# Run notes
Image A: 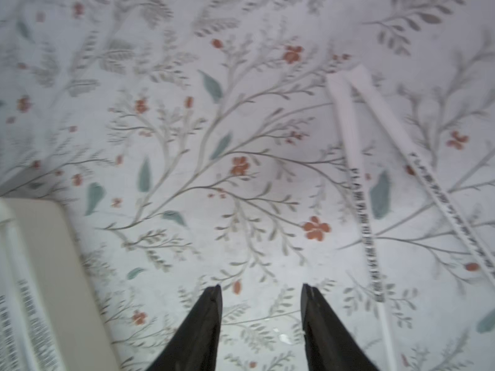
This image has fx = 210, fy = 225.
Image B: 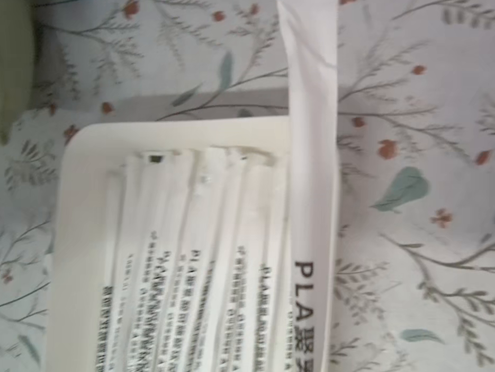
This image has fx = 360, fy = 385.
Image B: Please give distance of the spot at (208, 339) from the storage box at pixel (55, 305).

10.5 cm

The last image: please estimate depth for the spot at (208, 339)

22.9 cm

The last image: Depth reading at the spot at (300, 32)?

10.5 cm

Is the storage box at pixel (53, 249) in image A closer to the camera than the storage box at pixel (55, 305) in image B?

yep

